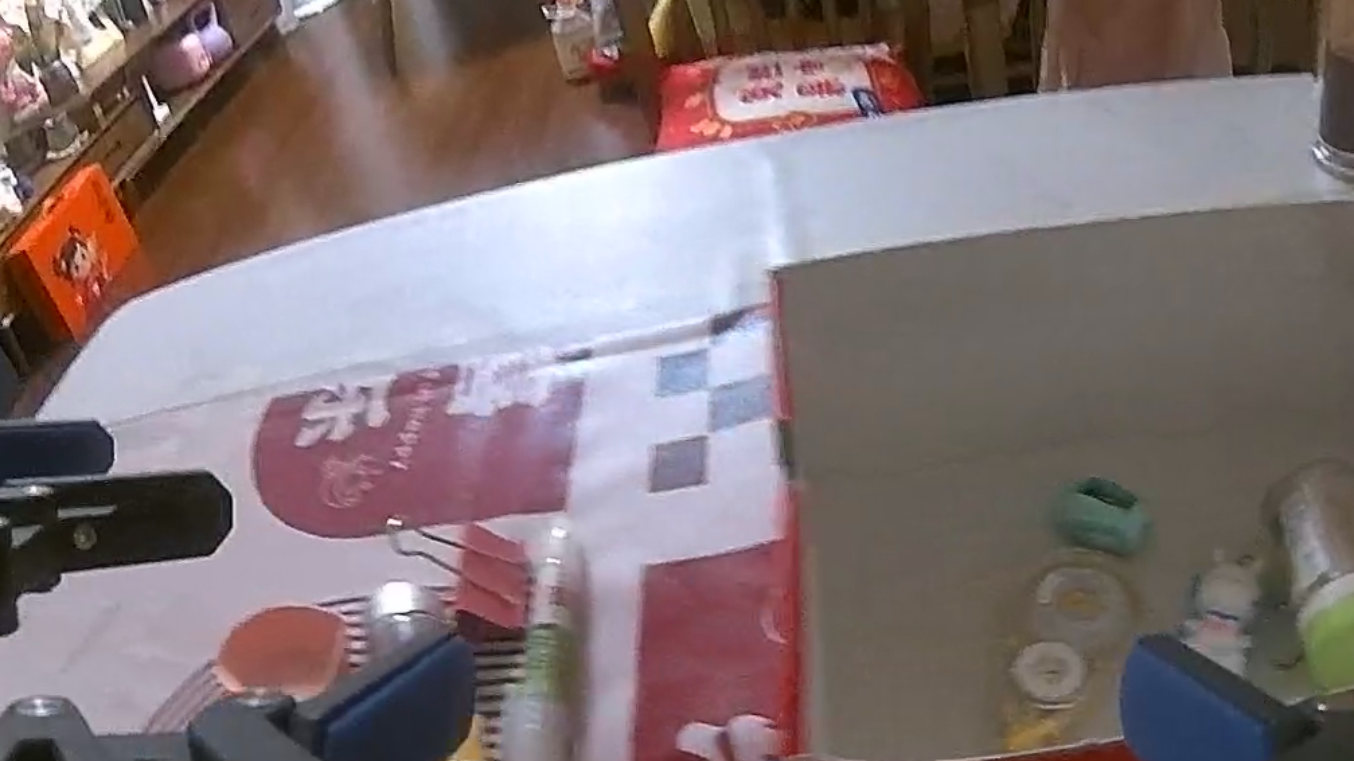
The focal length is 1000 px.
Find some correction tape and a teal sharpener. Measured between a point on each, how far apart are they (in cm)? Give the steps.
Correction tape: pixel (1060, 648), depth ~ 32.9 cm
Teal sharpener: pixel (1107, 516), depth ~ 36.3 cm
Gap in the image plane ~ 4.9 cm
Depth gap = 36.3 - 32.9 = 3.4 cm
Distance = sqrt(gap in the image plane**2 + depth gap**2) = sqrt(4.9**2 + 3.4**2) = 6.0 cm
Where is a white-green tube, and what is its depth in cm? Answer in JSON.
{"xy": [549, 635], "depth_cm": 37.8}
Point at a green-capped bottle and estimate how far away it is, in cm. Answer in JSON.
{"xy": [1342, 581], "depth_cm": 29.4}
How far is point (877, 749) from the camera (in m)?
0.32
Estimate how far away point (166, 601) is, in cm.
44.1
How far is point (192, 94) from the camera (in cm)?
310.7
